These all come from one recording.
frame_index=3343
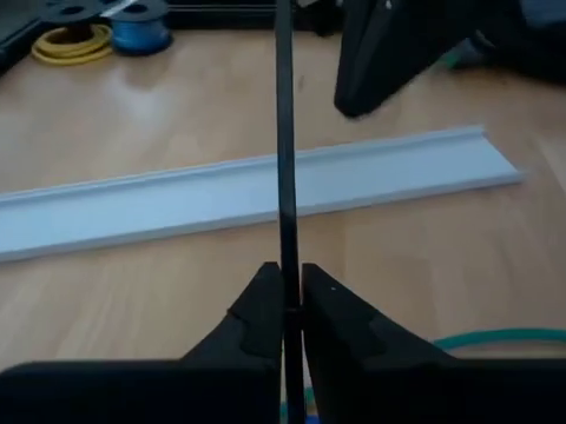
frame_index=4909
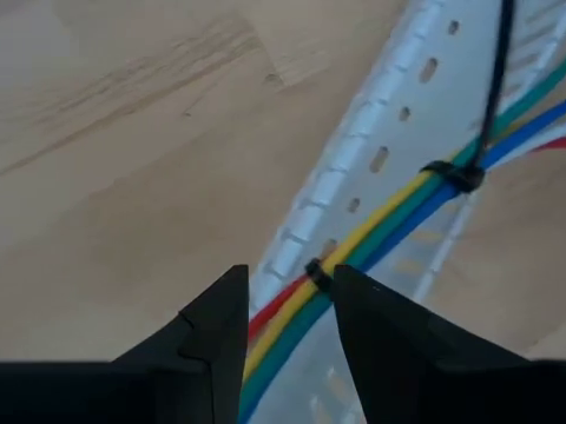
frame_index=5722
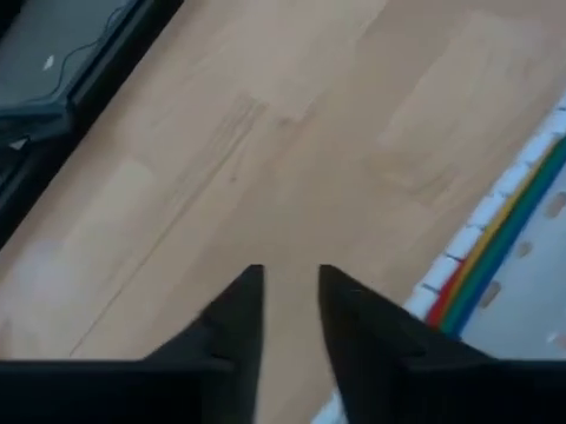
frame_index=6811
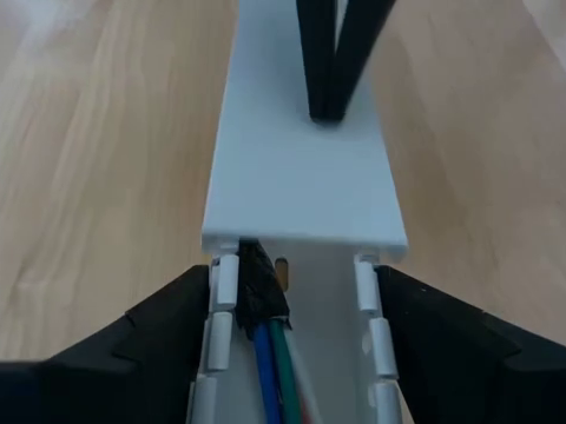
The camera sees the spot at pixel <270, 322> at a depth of 10.3 cm.
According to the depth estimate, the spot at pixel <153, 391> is 6.3 cm from the camera.
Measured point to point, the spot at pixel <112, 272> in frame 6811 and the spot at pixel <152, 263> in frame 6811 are 1.5 cm apart.
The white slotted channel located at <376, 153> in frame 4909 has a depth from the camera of 17.9 cm.
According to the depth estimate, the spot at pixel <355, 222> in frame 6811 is 9.7 cm from the camera.
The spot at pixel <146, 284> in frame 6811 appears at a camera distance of 13.5 cm.
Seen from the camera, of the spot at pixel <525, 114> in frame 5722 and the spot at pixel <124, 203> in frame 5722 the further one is the spot at pixel <124, 203> in frame 5722.
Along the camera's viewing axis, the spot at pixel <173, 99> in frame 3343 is 32.7 cm out.
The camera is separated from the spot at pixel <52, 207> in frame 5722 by 25.0 cm.
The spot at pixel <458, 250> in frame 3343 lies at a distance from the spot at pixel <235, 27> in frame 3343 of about 34.5 cm.
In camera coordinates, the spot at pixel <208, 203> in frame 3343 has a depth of 23.2 cm.
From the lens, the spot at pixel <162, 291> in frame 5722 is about 21.6 cm away.
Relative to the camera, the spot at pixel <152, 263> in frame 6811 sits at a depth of 13.9 cm.
